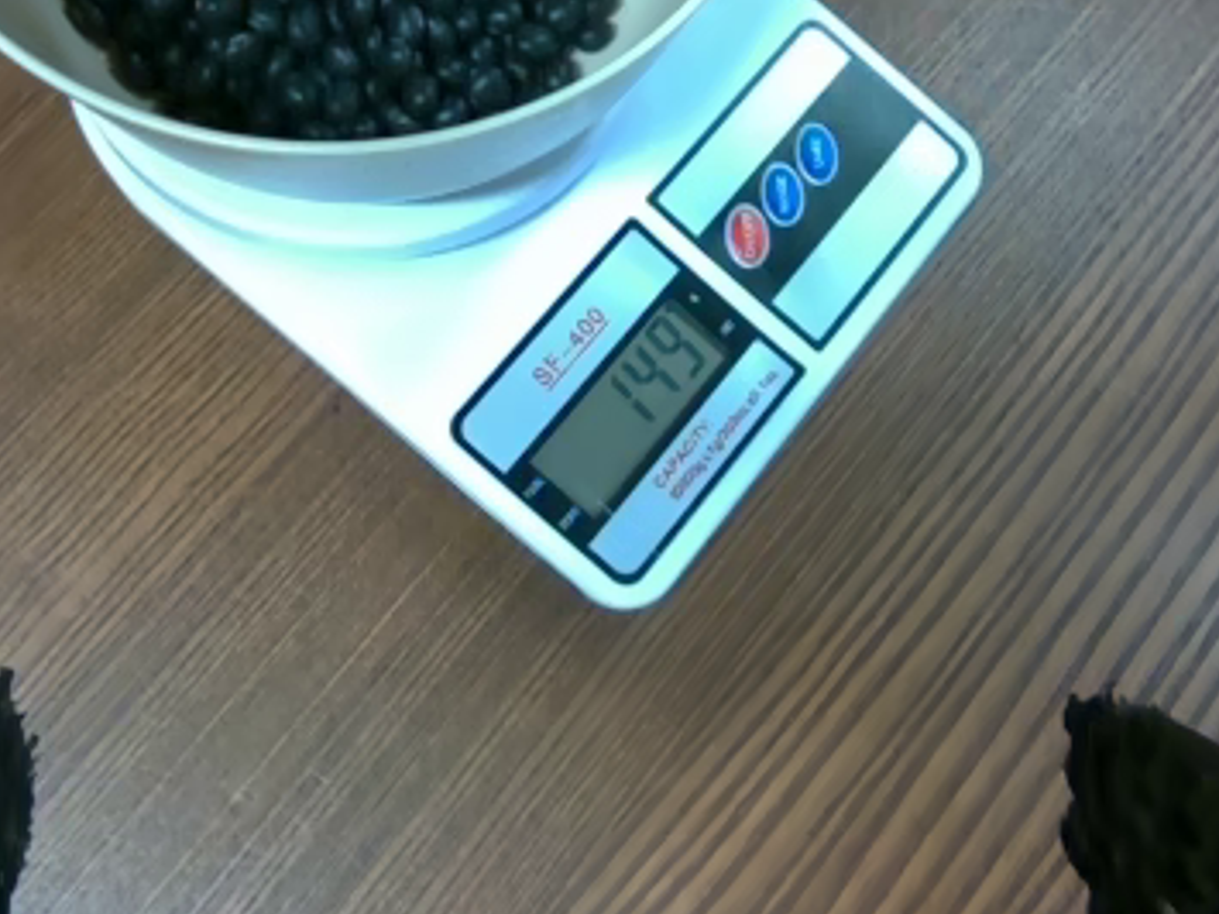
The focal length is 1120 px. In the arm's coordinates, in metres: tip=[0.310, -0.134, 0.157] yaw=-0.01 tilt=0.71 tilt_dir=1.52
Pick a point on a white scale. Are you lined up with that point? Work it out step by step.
White scale: pixel (595, 321)
Going straight down, the gripper lands at: (538, 686)
Error right in the image ≈ 0.012 m
Error up in the image ≈ 0.083 m
Image right, in the arm's axes = (cos(yaw), sin(yaw)) = (cos(-0.01), sin(-0.01)) = (1.000, -0.010)
Image up, in the arm's axes = (-sin(yaw), cos(yaw)) = (0.010, 1.000)
Move = error right × image right + error up × image up = 0.012 × (1.000, -0.010) + 0.083 × (0.010, 1.000) = (0.013, 0.083) m
New position = tip + move = (0.310, -0.134) + (0.013, 0.083) = (0.323, -0.051) m
Length of the move = √(0.013² + 0.083²) = 0.084 m
Lined up (within 0.02 m)? 0.084 ≥ 0.02, so no
